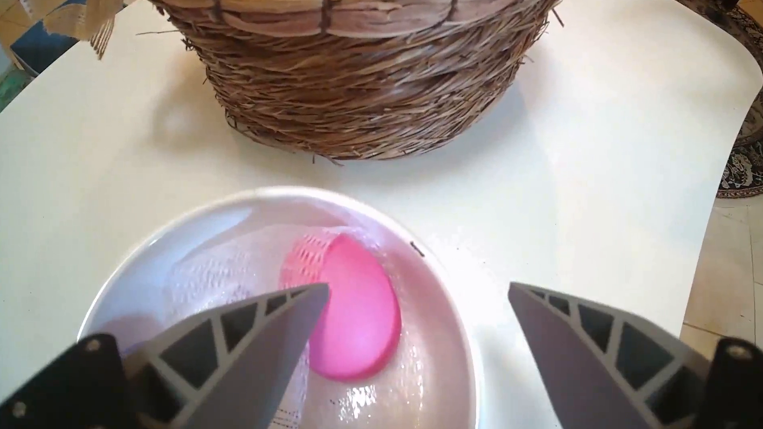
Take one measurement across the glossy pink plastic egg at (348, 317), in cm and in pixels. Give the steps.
True size ≈ 5.5 cm
Edge pixels: (316, 232), (371, 376)
Size in the image = √((371 − 316)² + (376 − 232)²) = 154 px
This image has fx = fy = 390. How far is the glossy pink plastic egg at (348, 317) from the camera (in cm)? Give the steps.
Distance from the camera = focal length × true size / size in the image = 390 × 5.5 / 154 = 13.9 cm
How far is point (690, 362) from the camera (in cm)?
6.9
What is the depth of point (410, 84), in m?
0.164
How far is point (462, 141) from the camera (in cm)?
23.5
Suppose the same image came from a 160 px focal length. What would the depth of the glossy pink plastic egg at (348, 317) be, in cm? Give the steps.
Distance from the camera = focal length × true size / size in the image = 160 × 5.5 / 154 = 5.7 cm
